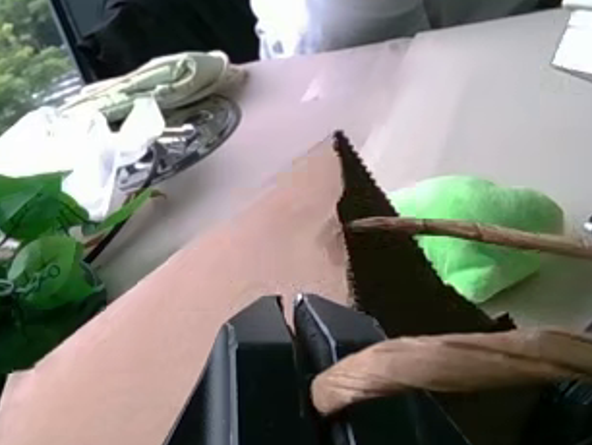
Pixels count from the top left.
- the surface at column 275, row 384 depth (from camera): 68 millimeters
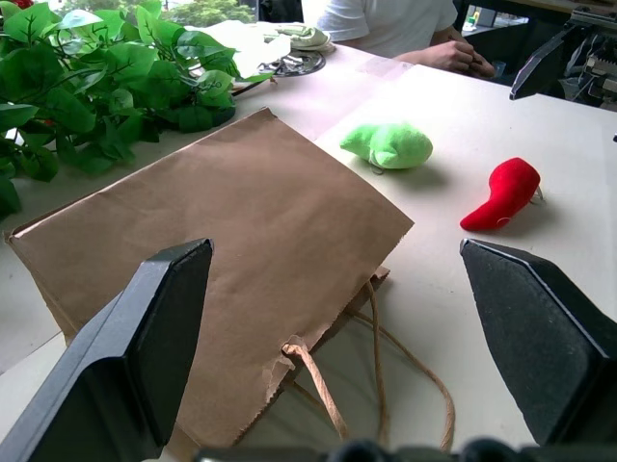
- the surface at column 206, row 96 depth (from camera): 474 millimeters
